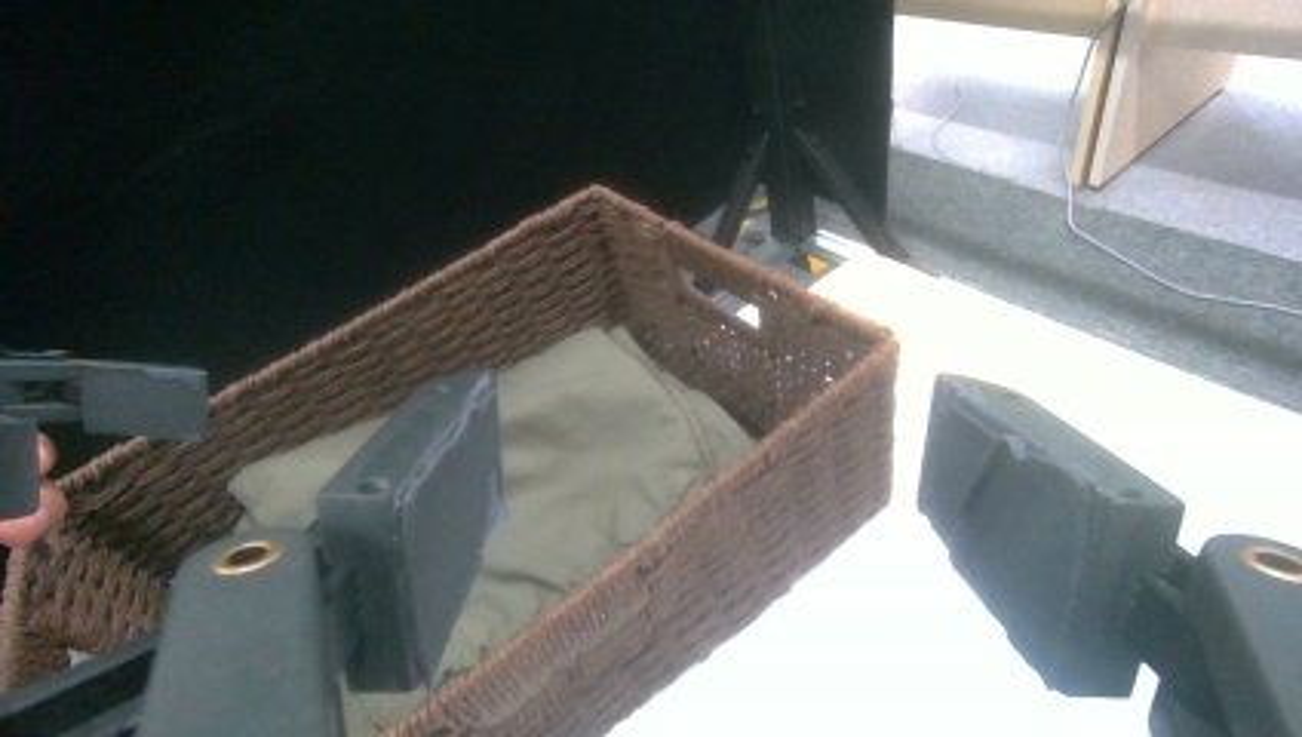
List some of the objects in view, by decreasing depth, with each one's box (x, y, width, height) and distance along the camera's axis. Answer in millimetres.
black tripod stand: [712, 0, 197, 261], 1296 mm
olive green folded cloth: [230, 329, 522, 405], 424 mm
brown wicker basket: [0, 187, 897, 547], 362 mm

